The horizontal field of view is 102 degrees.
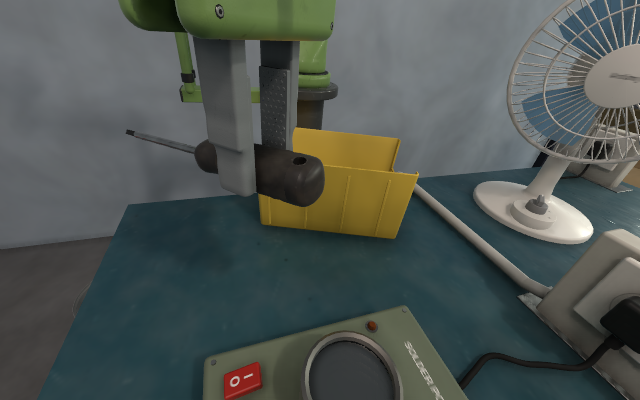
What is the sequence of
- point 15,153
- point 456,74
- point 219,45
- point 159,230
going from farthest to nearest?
point 456,74 > point 15,153 > point 159,230 > point 219,45

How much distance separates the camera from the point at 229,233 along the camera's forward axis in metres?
0.416

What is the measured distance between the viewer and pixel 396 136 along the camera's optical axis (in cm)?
164.9

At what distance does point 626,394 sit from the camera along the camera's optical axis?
26.5 centimetres

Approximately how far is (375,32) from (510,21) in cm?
83.8

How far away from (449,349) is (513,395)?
0.207ft

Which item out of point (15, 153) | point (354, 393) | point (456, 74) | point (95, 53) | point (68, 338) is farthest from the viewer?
point (456, 74)

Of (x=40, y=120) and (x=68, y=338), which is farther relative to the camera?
(x=40, y=120)

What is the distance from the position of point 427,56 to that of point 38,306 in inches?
84.55

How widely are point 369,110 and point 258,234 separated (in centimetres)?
127.2

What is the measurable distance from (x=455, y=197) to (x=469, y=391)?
0.402 metres

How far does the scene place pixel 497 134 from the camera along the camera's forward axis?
191.9 centimetres

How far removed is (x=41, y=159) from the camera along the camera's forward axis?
1.135 meters

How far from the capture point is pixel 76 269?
4.026 feet

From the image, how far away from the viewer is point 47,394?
22.7 cm

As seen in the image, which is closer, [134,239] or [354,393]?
[354,393]

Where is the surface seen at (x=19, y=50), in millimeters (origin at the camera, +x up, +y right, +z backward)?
(536, -1077, -935)

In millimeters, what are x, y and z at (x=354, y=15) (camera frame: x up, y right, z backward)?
(851, 159, -1204)

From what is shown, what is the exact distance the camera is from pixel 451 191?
597 mm

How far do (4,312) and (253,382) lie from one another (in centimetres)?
149.3

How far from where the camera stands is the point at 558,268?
0.415m

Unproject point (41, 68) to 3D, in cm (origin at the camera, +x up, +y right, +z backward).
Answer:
(49.3, -104.4, -97.8)

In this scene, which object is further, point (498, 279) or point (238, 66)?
point (498, 279)
